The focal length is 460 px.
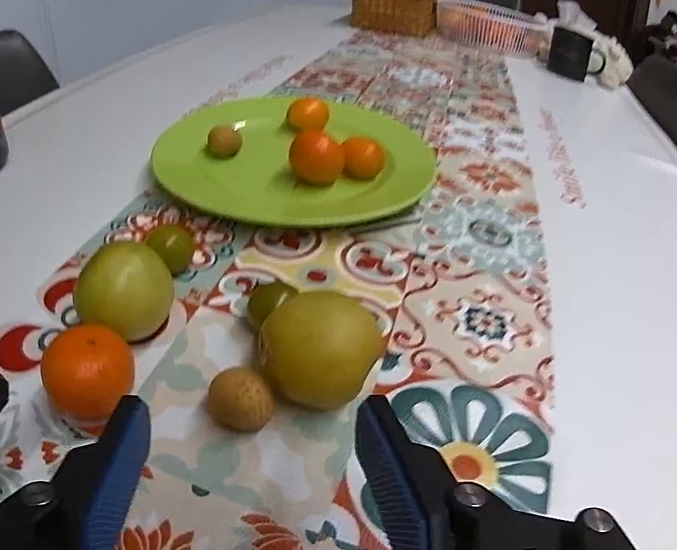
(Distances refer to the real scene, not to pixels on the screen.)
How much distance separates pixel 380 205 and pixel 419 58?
0.509 metres

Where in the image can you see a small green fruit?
[271, 300]

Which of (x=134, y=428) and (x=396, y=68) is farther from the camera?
(x=396, y=68)

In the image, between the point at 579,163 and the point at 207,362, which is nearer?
the point at 207,362

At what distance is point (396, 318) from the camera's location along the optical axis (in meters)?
0.242

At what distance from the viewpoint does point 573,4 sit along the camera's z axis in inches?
31.85

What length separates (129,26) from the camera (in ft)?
3.816

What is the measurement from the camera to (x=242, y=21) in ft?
2.841

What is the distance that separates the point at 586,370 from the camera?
227 millimetres

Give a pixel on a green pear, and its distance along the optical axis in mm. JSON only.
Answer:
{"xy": [124, 291], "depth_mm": 185}

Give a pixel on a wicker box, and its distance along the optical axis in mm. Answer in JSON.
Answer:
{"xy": [395, 4], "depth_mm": 797}

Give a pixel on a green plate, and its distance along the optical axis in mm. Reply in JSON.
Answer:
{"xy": [247, 191], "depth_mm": 314}

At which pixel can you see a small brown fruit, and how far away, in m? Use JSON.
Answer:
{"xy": [241, 400], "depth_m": 0.170}

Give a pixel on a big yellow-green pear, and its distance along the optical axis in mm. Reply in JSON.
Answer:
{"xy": [320, 349], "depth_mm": 172}

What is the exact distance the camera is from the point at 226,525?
5.92 inches

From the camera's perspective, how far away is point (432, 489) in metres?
0.082

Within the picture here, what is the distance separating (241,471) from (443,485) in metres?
0.109

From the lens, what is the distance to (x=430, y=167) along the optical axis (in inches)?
13.19

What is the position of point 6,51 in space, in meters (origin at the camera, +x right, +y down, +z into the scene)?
(-0.439, -0.317, 0.460)

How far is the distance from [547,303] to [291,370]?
17.5cm

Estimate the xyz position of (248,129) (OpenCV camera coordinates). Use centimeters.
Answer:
(-7.6, -12.9, 39.0)

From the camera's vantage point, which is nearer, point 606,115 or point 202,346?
point 202,346

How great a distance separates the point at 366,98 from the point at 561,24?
678 millimetres
